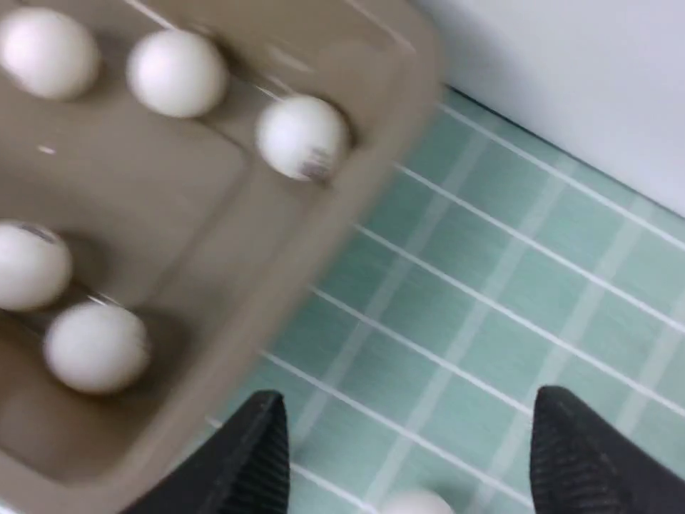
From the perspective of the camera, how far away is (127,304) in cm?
31.7

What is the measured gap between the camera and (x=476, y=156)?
33.9 cm

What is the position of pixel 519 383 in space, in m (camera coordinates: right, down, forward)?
(0.089, 0.064, 0.320)

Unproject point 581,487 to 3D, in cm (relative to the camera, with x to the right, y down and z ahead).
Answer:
(3.4, 3.3, 8.9)

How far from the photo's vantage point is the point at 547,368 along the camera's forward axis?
322mm

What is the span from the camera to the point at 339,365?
12.54 inches

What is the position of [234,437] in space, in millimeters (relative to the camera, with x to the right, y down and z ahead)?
(-16, 27, 96)

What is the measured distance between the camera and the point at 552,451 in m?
0.102

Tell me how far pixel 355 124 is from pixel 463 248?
0.277ft

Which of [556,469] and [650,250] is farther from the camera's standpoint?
[650,250]

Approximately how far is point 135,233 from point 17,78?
0.089 m

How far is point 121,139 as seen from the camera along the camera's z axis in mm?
330

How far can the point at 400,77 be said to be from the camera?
9.72 inches

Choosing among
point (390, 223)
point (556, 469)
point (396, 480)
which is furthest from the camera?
point (390, 223)

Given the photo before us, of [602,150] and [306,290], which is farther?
[602,150]

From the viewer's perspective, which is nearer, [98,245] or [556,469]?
[556,469]

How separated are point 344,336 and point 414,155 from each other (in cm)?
10.1

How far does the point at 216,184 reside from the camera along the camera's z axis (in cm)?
32.8

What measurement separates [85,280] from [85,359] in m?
0.051

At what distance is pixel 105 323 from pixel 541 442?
22.5 cm

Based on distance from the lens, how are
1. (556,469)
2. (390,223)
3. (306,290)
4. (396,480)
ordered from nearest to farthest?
(556,469), (306,290), (396,480), (390,223)

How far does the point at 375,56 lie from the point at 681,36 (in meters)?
0.109

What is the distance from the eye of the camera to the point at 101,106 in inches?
13.10
